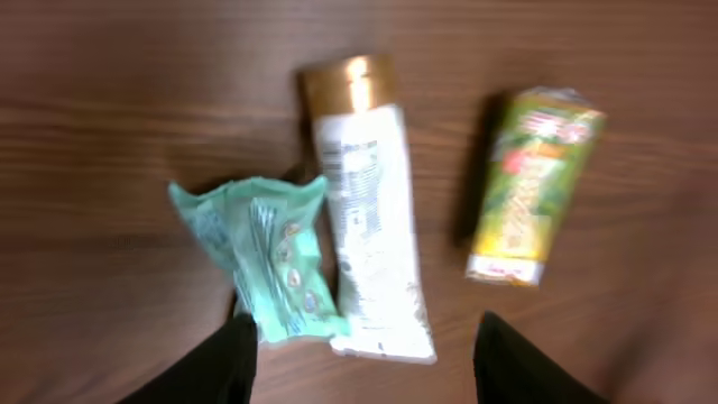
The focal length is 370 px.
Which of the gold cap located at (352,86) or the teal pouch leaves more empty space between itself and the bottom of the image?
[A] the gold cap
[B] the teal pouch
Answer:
A
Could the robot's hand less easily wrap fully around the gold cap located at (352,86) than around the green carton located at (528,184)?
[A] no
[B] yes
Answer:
A
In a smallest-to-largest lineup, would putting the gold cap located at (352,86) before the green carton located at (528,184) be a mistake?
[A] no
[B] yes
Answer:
A
